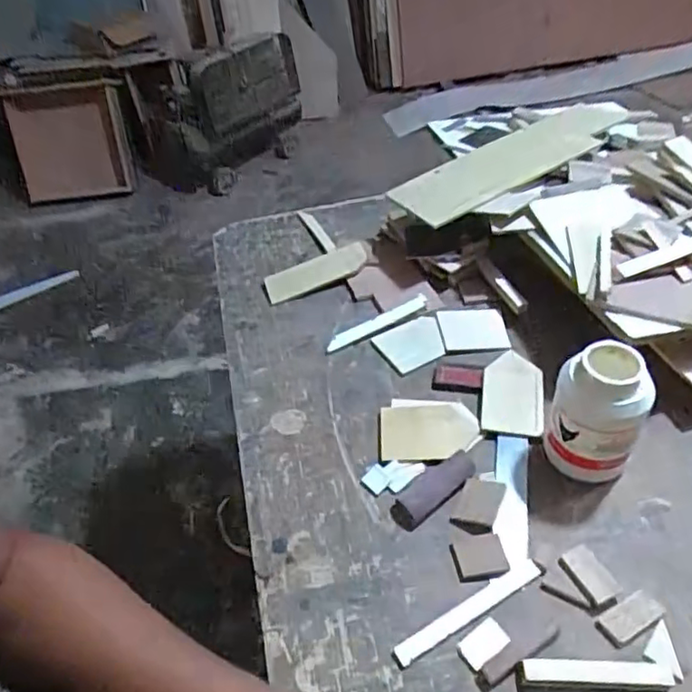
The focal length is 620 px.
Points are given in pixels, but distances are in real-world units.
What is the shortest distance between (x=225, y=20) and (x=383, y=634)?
2274 mm

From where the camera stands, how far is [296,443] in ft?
2.61

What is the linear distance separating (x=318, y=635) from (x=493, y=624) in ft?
0.57

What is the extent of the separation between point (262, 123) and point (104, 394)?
130.5 centimetres

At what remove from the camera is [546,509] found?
69.8 centimetres

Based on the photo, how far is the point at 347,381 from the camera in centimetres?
85.4

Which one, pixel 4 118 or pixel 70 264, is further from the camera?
pixel 4 118

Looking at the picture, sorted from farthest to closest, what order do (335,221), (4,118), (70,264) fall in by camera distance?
1. (4,118)
2. (70,264)
3. (335,221)

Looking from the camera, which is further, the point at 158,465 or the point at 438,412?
the point at 158,465

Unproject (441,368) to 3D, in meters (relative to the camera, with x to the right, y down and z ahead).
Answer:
(0.132, 0.031, 0.859)

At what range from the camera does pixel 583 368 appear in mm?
660

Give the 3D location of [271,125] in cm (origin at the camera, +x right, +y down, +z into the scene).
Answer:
(-30.9, -91.1, 257.5)

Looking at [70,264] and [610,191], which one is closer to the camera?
[610,191]

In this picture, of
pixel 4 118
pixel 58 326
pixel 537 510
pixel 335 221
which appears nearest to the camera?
pixel 537 510

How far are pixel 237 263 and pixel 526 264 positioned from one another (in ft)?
1.56

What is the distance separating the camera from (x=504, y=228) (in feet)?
2.96

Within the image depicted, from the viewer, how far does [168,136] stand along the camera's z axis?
250.8cm

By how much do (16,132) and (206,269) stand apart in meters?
1.00

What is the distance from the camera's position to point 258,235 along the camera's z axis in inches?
44.02

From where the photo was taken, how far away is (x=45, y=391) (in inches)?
75.03

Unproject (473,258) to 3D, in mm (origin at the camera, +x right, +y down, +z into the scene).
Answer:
(195, -134, 953)

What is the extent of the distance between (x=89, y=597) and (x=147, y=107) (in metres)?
2.33

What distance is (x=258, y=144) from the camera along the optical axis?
264.1 centimetres
